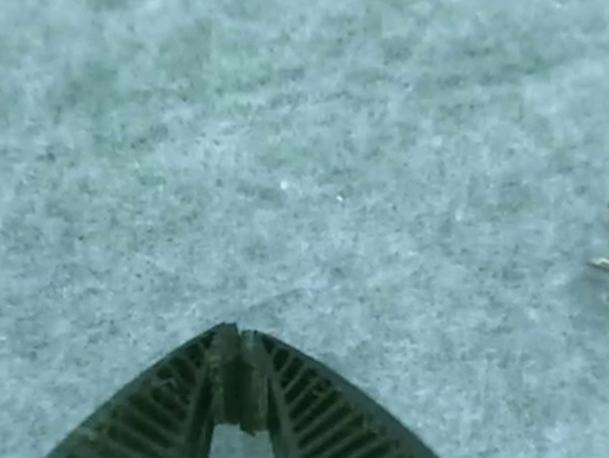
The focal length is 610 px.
So how much further back is pixel (557, 361) than pixel (203, 425), then? Answer in millimetres.
Answer: 27 mm.
What distance is pixel (394, 130) from the camera at? Answer in millimetres.
Answer: 131 mm.
Would pixel (526, 243) be more than 200 mm from the camera in this shot? Return a boolean.
Answer: False
If I'm looking through this camera, how far away is pixel (507, 33)? Answer in millimetres.
Answer: 131 mm.
What's the as-the-crow-flies distance from pixel (526, 243) to pixel (15, 119)? Answer in millimetres.
Answer: 114 mm.
